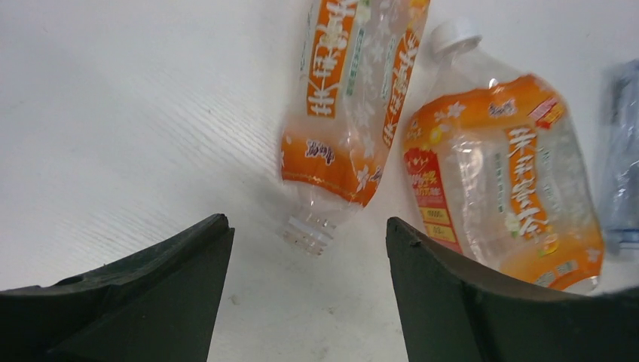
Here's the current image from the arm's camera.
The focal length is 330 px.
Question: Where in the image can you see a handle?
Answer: not found

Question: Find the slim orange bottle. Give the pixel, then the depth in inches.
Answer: (350,99), 7.4 inches

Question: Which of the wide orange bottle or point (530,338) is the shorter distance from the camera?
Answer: point (530,338)

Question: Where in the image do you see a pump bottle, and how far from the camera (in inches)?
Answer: pump bottle not visible

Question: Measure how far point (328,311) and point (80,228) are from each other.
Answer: 6.9 inches

